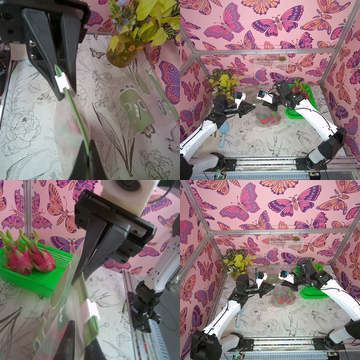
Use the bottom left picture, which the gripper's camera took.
Is the target, the green basket near (x=36, y=283), left or right of where the fingers are? -> left
How far does the arm still need to advance before the fingertips are even with the green basket near (x=36, y=283)? Round it. Write numbers in words. -> twenty-seven centimetres
